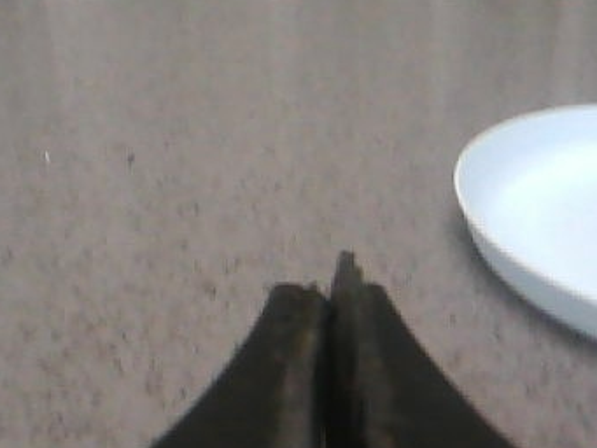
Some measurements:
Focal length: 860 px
Camera distance of the point at (2, 228) (cm)?
34.2 centimetres

Let me check the distance from the point at (177, 228) to the point at (2, 228). I need it in cm.
6.8 centimetres

In terms of depth, which comes first from the camera: the point at (456, 154) or the point at (237, 335)?
the point at (237, 335)

